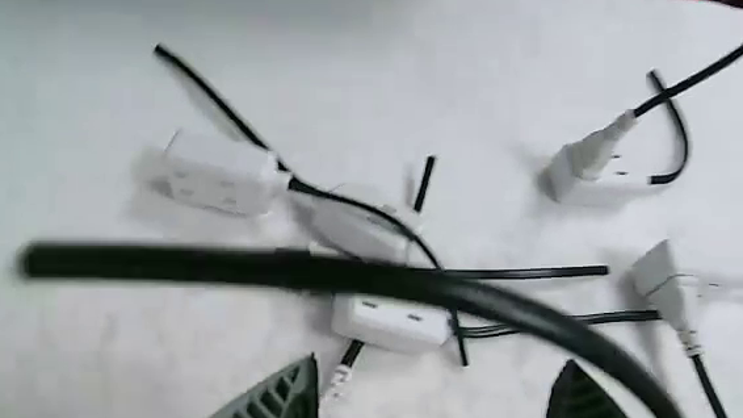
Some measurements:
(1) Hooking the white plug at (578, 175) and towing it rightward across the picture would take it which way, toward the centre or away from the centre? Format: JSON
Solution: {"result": "away from the centre"}
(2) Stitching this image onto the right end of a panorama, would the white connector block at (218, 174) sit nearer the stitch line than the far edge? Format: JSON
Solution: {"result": "yes"}
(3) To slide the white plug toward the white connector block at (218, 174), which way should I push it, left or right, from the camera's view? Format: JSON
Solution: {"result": "left"}
